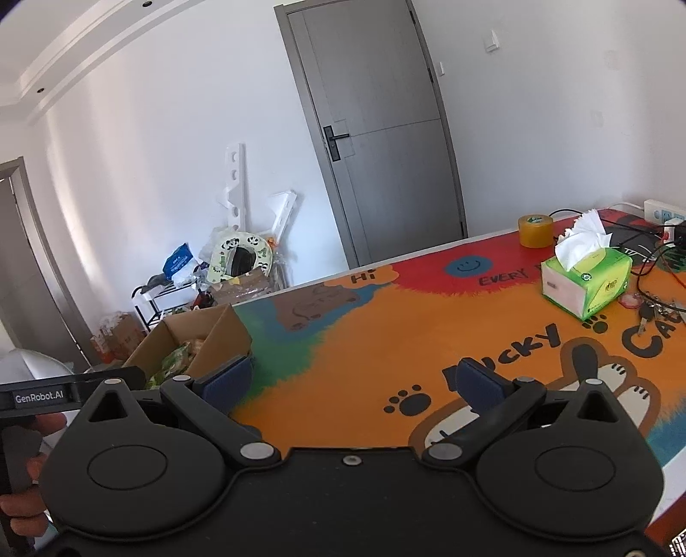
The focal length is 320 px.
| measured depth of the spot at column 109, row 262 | 2.1 m. |
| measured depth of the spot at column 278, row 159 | 1.9 m. |
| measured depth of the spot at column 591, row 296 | 0.3 m. |
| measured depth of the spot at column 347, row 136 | 1.9 m. |
